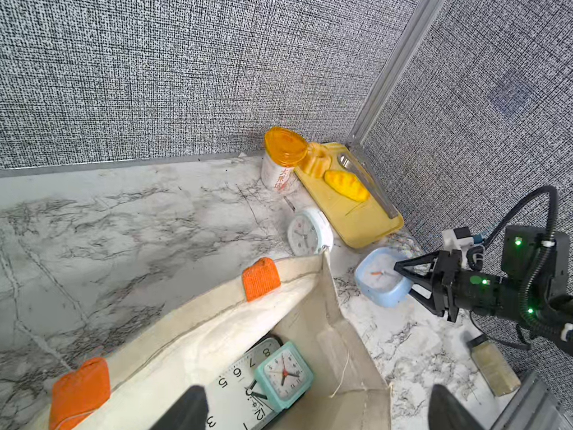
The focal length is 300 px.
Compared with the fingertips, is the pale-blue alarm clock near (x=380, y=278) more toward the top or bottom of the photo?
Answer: top
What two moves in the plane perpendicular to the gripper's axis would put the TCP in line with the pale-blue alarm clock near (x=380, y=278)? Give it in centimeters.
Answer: right: 11.7 centimeters; down: 22.0 centimeters
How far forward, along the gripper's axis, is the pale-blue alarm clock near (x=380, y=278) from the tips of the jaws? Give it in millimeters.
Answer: about 366 millimeters
